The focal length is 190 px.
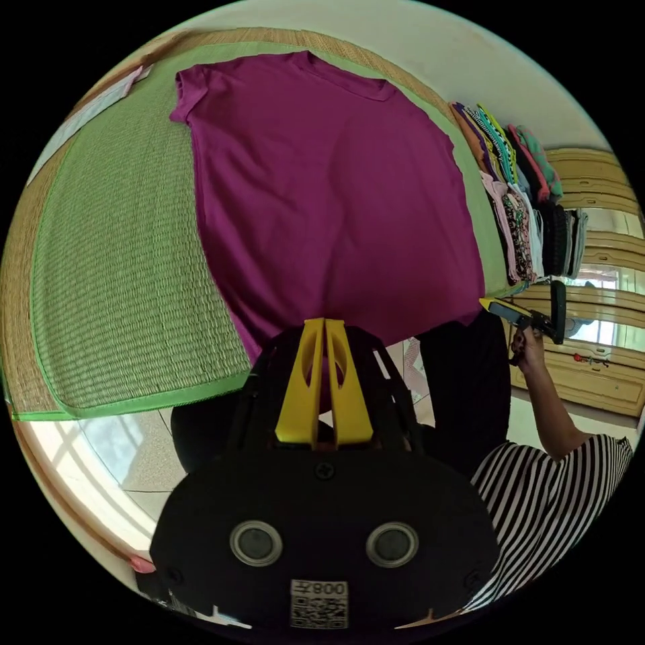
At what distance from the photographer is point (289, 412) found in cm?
6.9

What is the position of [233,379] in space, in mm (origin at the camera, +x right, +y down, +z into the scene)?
(-107, 59, 198)

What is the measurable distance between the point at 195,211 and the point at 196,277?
3.15 inches

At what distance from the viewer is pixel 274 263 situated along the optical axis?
0.651 ft

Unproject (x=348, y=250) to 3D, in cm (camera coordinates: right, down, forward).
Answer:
(2.8, -10.0, 22.9)

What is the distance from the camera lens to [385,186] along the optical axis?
9.59 inches

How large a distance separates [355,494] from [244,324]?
18.1 cm

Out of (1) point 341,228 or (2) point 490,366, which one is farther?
(2) point 490,366

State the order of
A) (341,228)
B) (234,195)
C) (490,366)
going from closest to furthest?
(234,195)
(341,228)
(490,366)

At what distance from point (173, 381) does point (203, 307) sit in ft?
0.304

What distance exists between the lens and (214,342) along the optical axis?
0.617 feet

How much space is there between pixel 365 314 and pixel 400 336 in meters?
0.070

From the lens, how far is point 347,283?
23.2cm

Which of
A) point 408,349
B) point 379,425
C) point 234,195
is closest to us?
point 379,425

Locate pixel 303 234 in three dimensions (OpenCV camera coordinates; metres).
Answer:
(-0.027, -0.112, 0.207)

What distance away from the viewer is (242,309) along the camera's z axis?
0.611ft

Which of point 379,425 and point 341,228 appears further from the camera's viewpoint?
point 341,228

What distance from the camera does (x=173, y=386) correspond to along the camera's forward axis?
166mm

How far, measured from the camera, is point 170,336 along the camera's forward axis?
16.4 centimetres

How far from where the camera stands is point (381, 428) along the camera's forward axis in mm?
63

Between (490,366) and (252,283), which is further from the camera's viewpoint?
(490,366)

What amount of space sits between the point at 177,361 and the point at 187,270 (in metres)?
0.100

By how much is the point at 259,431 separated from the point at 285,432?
0.033 ft
